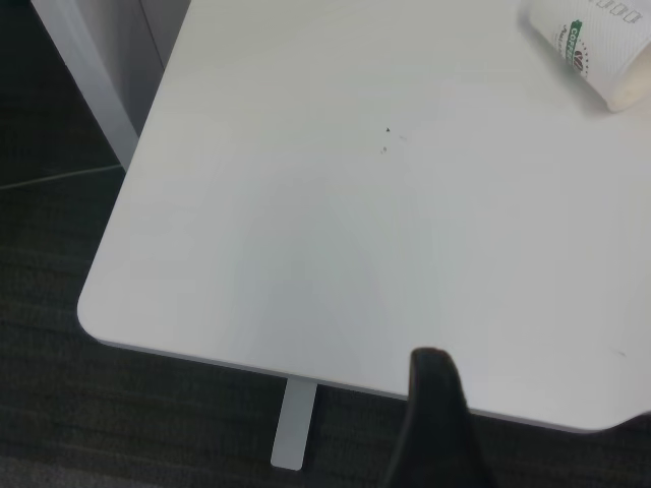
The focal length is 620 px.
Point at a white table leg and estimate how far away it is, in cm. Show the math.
Location: (288, 452)
Opposite edges: (278, 421), (308, 427)
Span in pixels = √((308 - 278)² + (427 - 421)²) = 31 px
Physical span ≈ 6.7 cm
Distance from the camera = focal length × physical span / span in pixels = 620 × 6.7 / 31 = 134.0 cm
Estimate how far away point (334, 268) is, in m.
0.510
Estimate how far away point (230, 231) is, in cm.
52.7
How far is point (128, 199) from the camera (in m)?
0.541
